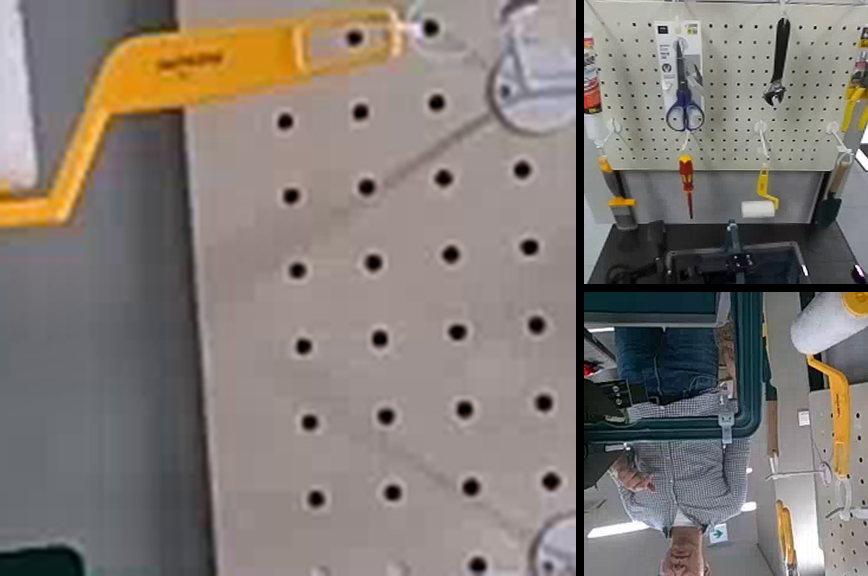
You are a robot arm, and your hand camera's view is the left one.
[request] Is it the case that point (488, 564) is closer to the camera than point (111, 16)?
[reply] Yep.
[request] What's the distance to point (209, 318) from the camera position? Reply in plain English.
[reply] That's 39.4 centimetres.
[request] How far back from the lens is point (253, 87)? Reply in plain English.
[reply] That's 32.0 centimetres.
